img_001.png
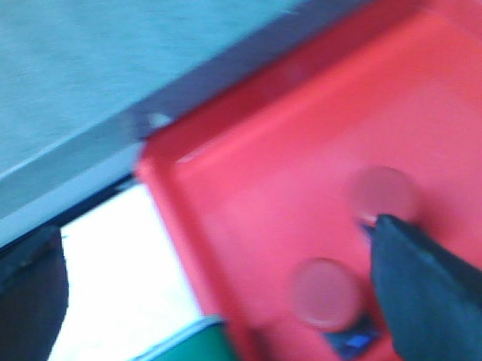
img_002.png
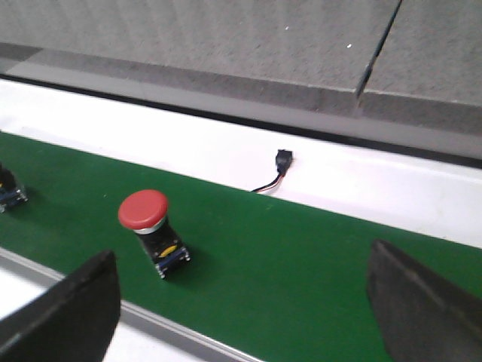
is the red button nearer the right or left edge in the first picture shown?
right
